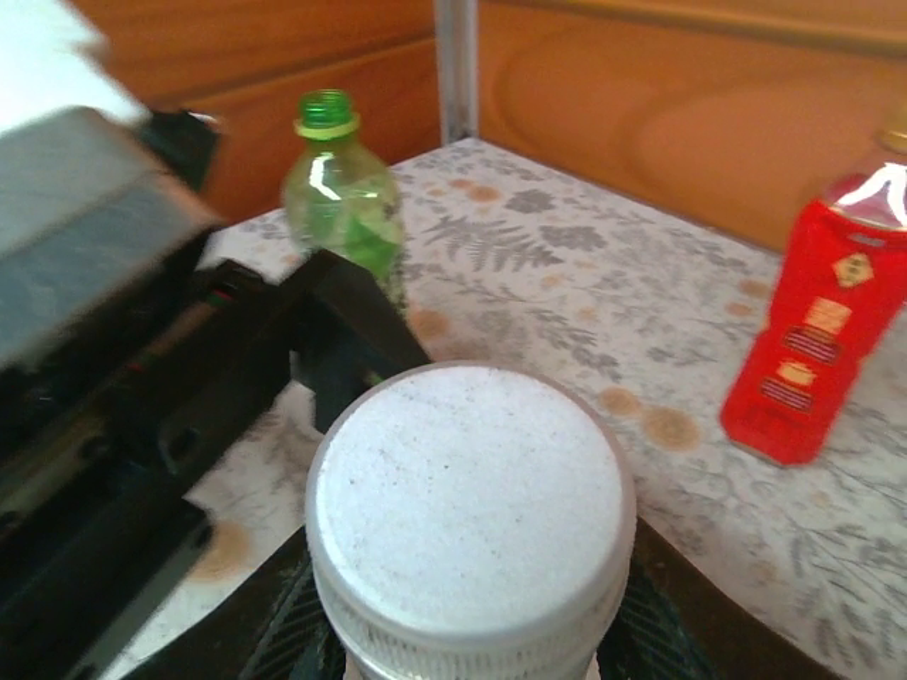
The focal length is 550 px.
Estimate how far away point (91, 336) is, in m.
0.09
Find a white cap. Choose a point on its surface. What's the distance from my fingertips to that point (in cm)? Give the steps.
Where the fingertips would meet: pixel (467, 529), depth ~ 9.6 cm
White cap: pixel (471, 503), depth ~ 6.5 cm
Ahead = object depth - fingertip depth = 6.5 - 9.6 = -3.1 cm
Right of the fingertips ~ 0.0 cm
Down from the fingertips ~ -1.4 cm
Distance = sqrt(ahead**2 + right**2 + down**2) = sqrt((-3.1)**2 + 0.0**2 + (-1.4)**2) = 3.4 cm
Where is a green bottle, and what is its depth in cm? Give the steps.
Position in the image: (342, 194)
Opposite edges: (284, 202), (400, 202)
Span in pixels = 400 - 284 = 116 px
Actual span ~ 6.2 cm
Distance = focal length * actual span / span in pixels = 550 * 6.2 / 116 = 29.4 cm
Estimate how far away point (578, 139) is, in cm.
71.7
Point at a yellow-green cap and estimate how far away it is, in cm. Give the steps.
Position in the image: (329, 116)
Opposite edges: (299, 114), (356, 114)
Span in pixels = 356 - 299 = 57 px
Actual span ~ 2.8 cm
Distance = focal length * actual span / span in pixels = 550 * 2.8 / 57 = 27.0 cm
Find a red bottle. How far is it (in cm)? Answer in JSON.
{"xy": [842, 284], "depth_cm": 27.7}
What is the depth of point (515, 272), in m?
0.54
